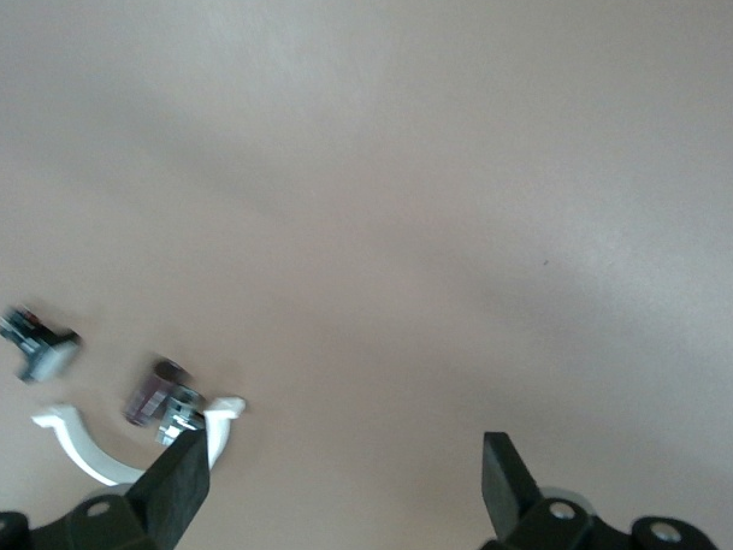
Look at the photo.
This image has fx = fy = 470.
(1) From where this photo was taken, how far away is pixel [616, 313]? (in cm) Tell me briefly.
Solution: Close to 40.0 cm.
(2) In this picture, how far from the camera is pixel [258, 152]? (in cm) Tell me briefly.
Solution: 38.6 cm.
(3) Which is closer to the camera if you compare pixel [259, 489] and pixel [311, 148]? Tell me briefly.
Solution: Should be pixel [311, 148].
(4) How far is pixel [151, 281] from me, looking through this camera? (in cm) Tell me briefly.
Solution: Somewhere near 42.3 cm.
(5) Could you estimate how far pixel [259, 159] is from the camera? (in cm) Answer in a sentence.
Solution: That's 38.8 cm.
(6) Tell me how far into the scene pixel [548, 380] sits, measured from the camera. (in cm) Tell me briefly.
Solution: Close to 42.1 cm.
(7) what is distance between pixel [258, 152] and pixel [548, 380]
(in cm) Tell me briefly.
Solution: Looks like 32.5 cm.
